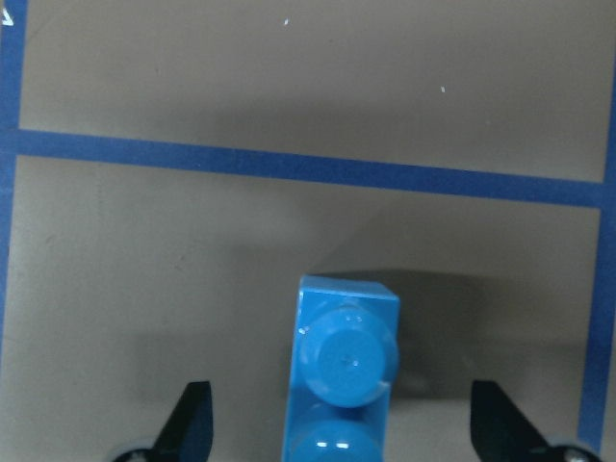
(1) Where along the depth axis is the surface at column 40, row 138, counting from the camera, in millimeters? Leave out the unit.
Solution: 170
(2) Where along the depth axis is the surface at column 241, row 447, counting from the camera, in millimeters? Leave out the unit.
Solution: 171
(3) Where along the depth axis is the surface at column 128, row 352, counting from the camera, in millimeters? Leave out the unit.
Solution: 171
(4) Where along the depth axis is the surface at column 399, row 282, counting from the camera, in millimeters? Leave out the unit.
Solution: 171
(5) Where along the depth axis is the surface at column 77, row 242, counting from the camera, in millimeters? Leave out the unit.
Solution: 170
(6) Where along the depth axis is the surface at column 536, row 406, counting from the camera, in millimeters? Leave out the unit.
Solution: 172
(7) So how far away from us is the surface at column 178, row 433 in this picture, in millimeters? Leave out the unit.
Solution: 115
